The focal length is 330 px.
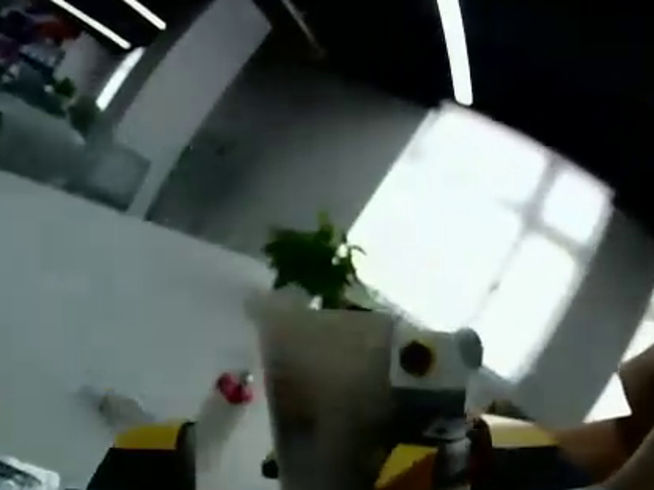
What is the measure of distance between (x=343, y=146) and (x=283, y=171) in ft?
1.897

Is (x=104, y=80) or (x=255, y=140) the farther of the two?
(x=104, y=80)

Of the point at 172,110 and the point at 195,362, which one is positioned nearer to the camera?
the point at 195,362

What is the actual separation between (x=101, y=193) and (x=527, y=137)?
3.052 m

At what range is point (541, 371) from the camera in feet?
6.025

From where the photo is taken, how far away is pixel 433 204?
244.7 cm

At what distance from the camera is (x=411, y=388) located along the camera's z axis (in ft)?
0.723

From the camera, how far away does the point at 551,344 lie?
185.5 centimetres

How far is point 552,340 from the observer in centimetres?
186.0

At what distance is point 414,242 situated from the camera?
2.442 meters

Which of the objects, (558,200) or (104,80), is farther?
(104,80)

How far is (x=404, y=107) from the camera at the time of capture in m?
2.695

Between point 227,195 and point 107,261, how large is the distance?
2.558 m

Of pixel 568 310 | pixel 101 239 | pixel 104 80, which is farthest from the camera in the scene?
pixel 104 80

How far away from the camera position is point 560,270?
6.517ft

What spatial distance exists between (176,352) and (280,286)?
53.4 centimetres

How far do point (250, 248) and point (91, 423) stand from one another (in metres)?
2.695

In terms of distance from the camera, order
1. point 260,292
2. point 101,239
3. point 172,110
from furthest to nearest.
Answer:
point 172,110 → point 260,292 → point 101,239

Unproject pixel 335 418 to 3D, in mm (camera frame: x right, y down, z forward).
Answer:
(3, 61, 107)

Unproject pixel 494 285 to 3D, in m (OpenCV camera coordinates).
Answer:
(1.195, 0.261, 2.160)

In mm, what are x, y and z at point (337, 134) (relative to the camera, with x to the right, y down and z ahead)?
(92, -986, 2855)

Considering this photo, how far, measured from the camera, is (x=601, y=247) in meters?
1.838

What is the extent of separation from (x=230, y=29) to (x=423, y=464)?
3.072m
